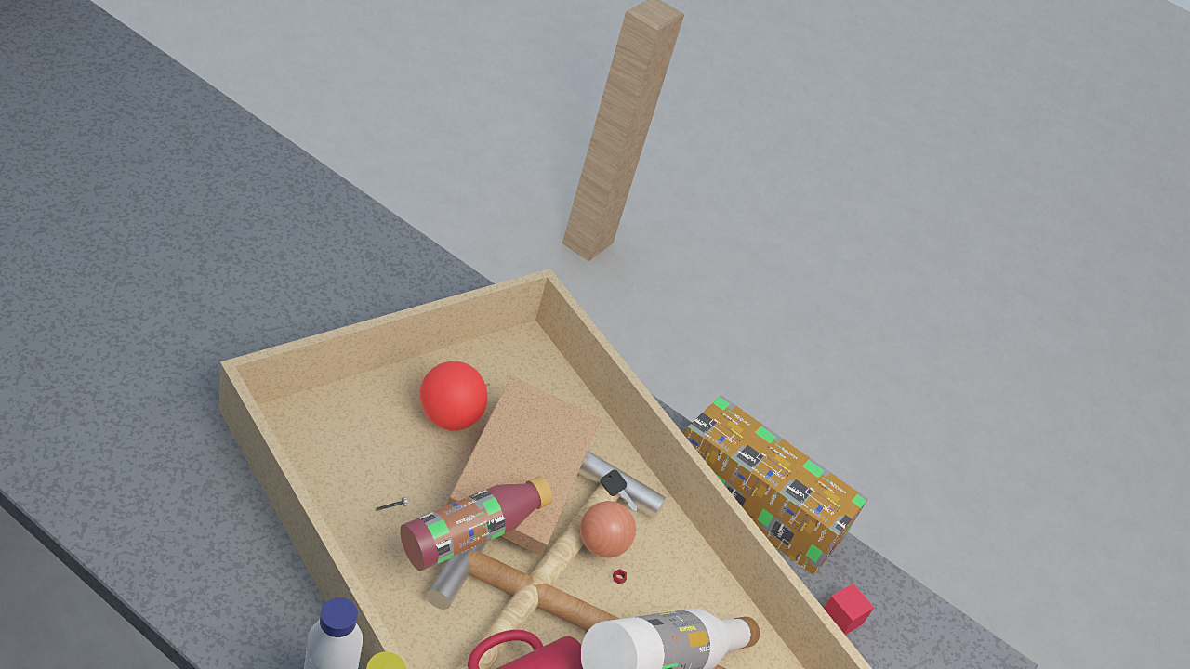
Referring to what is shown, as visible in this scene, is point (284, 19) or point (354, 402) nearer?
point (354, 402)

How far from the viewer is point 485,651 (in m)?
1.16

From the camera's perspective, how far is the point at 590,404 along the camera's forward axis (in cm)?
144.1

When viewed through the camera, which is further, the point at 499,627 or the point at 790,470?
the point at 790,470

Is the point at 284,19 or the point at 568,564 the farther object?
the point at 284,19

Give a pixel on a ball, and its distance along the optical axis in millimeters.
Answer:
(608, 529), 1241 millimeters

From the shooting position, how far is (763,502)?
133.6cm

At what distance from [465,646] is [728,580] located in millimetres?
291

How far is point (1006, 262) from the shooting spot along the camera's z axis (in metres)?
3.44

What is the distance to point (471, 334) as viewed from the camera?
146.4 centimetres

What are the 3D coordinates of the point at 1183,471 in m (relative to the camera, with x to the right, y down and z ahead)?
(1.407, 0.328, 3.012)

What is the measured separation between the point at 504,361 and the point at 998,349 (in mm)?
2051

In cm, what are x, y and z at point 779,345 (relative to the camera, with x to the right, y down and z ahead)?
(44.0, 2.5, 300.4)

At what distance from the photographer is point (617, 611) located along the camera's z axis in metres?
1.25

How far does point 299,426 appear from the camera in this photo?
1.33 meters

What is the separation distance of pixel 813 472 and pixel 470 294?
427 millimetres

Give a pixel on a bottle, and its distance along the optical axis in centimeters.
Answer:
(335, 637), 103.7 centimeters

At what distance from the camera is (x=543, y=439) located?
4.303 ft

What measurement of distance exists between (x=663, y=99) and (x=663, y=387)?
1.13 metres
